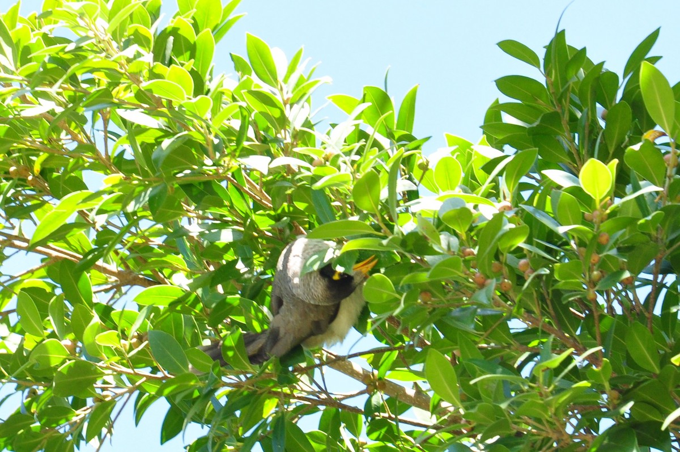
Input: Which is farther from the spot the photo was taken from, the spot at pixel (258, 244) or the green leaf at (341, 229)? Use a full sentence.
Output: For the spot at pixel (258, 244) versus the green leaf at (341, 229), the deeper object is the spot at pixel (258, 244).
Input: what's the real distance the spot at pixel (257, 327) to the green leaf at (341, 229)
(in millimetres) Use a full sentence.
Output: The Euclidean distance from the spot at pixel (257, 327) to the green leaf at (341, 229) measures 273 millimetres.
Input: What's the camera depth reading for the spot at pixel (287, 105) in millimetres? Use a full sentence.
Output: Relative to the camera, the spot at pixel (287, 105) sits at a depth of 1147 millimetres.
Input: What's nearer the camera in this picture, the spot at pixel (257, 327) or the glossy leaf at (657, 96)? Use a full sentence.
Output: Measured from the camera, the closer of the spot at pixel (257, 327) and the glossy leaf at (657, 96) is the glossy leaf at (657, 96).
